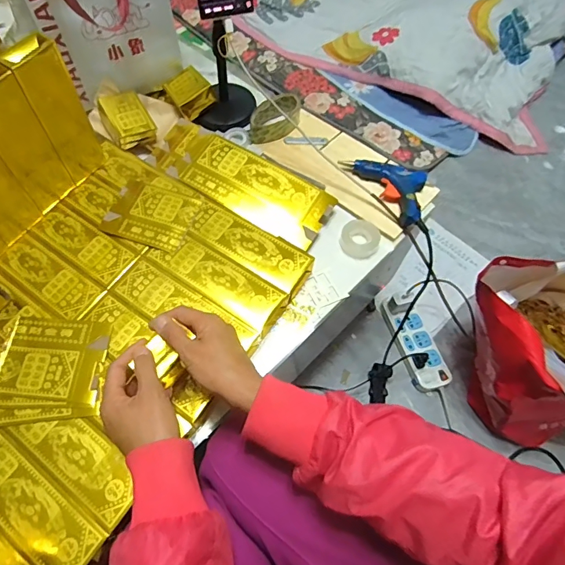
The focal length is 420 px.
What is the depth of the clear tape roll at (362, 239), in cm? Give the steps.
Endpoints: (338, 239), (380, 239)
True span ~ 6.0 cm
Span in pixels = 380 - 338 = 42 px
Depth = focal length * true span / span in pixels = 420 * 6.0 / 42 = 60.0 cm
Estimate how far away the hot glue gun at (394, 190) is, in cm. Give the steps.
Endpoints: (356, 159), (419, 223)
True span ~ 13.5 cm
Span in pixels = sqrt((419 - 356)**2 + (223 - 159)**2) = 90 px
Depth = focal length * true span / span in pixels = 420 * 13.5 / 90 = 63.0 cm
